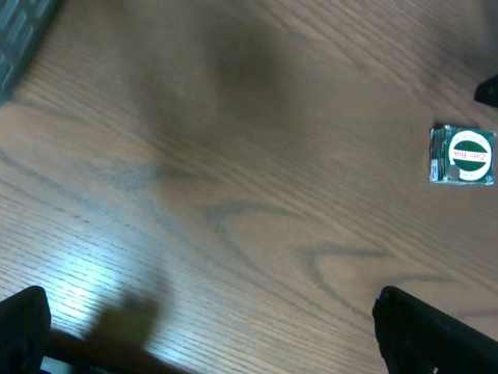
Sideways adjustment for the green packet at (x=461, y=144)? In centimeters, please. A rough figure will do.
=> Right by 28 centimetres
From this vantage point, how far off is the green packet at (x=461, y=144)? In centimeters, please. A rough figure will do.
=> Approximately 37 centimetres
